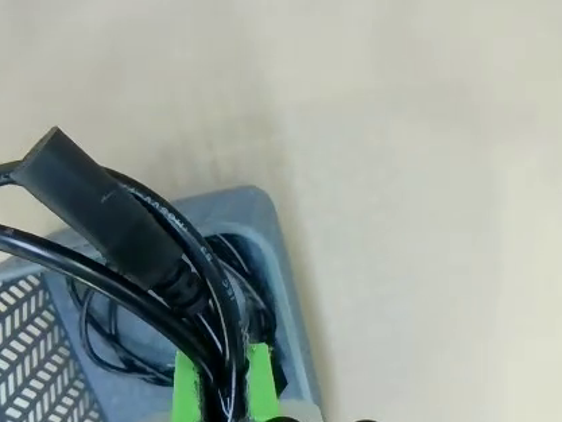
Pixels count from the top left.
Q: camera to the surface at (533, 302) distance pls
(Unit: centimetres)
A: 36.9 cm
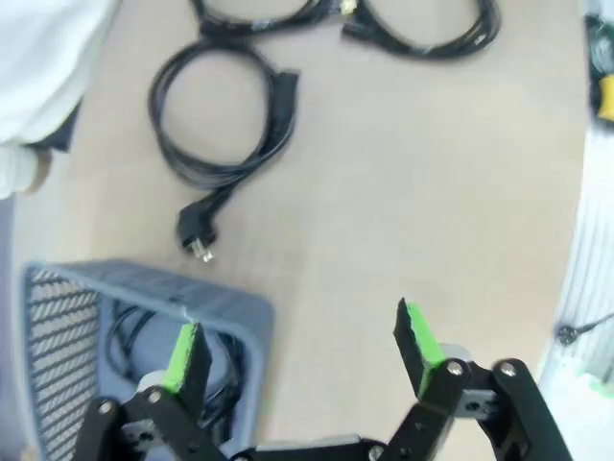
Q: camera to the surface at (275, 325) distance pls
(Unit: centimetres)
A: 33.7 cm
